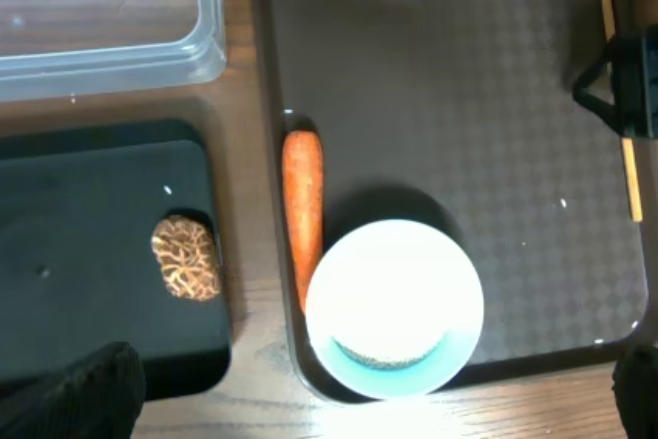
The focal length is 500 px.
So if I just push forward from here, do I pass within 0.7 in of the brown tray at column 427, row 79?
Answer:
No.
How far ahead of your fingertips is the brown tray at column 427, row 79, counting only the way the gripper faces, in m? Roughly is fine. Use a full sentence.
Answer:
The forward offset of the brown tray at column 427, row 79 from the gripper's fingertips along the tool axis is 0.32 m.
